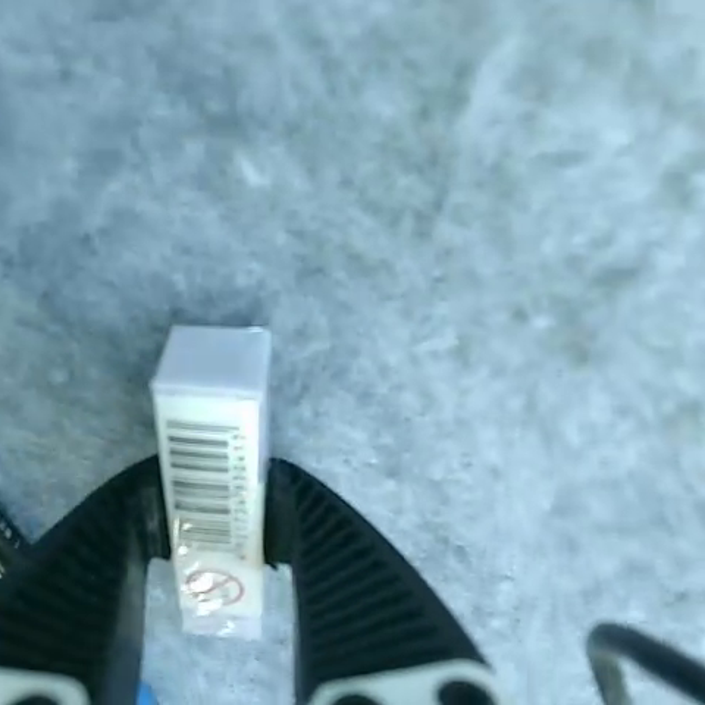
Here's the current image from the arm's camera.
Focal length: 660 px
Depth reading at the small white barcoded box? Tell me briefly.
Roughly 9.9 centimeters from the viewpoint.
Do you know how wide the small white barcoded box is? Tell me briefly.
Looks like 1.7 centimeters.
